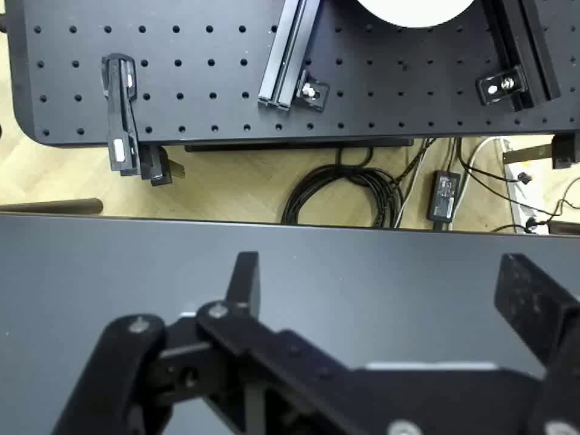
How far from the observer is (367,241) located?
448mm

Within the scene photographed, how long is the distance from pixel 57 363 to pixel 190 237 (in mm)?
175

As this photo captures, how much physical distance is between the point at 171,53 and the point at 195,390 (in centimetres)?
42.0

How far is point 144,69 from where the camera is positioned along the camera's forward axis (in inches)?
18.14

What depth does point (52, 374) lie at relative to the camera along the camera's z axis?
0.430 meters

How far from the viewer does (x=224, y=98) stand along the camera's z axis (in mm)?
469

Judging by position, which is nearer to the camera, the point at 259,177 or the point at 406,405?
the point at 406,405

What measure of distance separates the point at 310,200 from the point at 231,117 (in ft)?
2.703

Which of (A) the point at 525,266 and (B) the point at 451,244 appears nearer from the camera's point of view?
(A) the point at 525,266

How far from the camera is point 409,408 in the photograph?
2.98 inches

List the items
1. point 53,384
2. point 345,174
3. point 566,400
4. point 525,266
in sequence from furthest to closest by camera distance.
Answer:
point 345,174 > point 53,384 > point 525,266 > point 566,400

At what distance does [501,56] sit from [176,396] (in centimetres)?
51.9

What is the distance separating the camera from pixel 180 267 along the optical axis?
1.422 ft

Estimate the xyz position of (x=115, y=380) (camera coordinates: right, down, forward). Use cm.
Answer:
(-3.5, 3.3, 9.0)

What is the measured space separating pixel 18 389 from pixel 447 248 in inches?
17.44

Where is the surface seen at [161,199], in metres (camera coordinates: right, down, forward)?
(-0.363, -0.051, 1.261)

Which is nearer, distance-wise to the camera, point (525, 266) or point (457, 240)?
point (525, 266)

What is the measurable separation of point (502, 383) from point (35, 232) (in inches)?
17.11

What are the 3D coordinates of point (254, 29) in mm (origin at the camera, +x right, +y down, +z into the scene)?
(-38, -198, 469)

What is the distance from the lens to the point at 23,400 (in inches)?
16.92

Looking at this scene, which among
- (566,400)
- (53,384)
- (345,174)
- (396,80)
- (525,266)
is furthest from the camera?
(345,174)

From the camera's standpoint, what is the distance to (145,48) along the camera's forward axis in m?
0.460

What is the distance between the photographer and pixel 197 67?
0.466 meters
